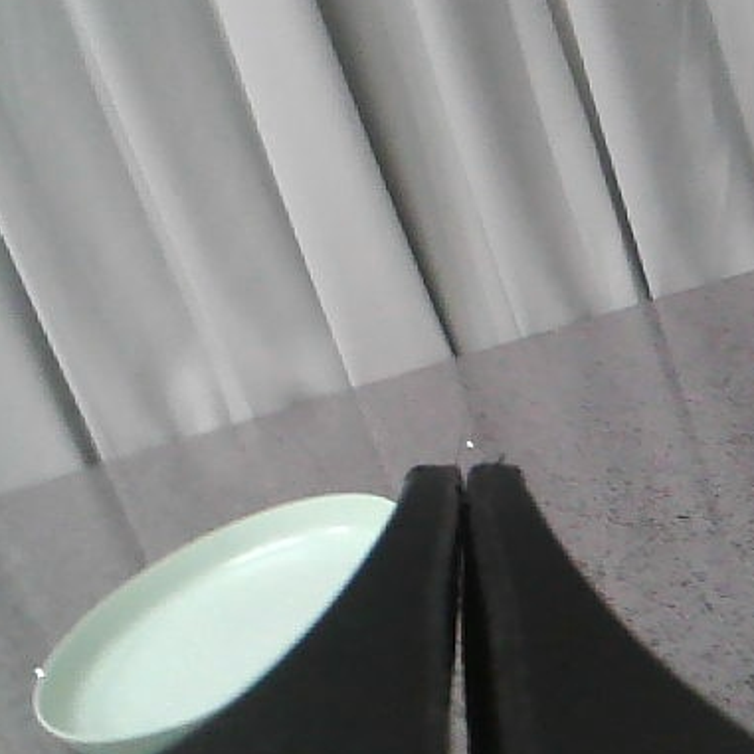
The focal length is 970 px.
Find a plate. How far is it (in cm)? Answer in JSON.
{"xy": [210, 618], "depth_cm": 48.9}
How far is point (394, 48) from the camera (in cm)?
78.0
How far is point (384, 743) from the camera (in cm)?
6.3
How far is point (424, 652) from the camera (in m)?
0.08
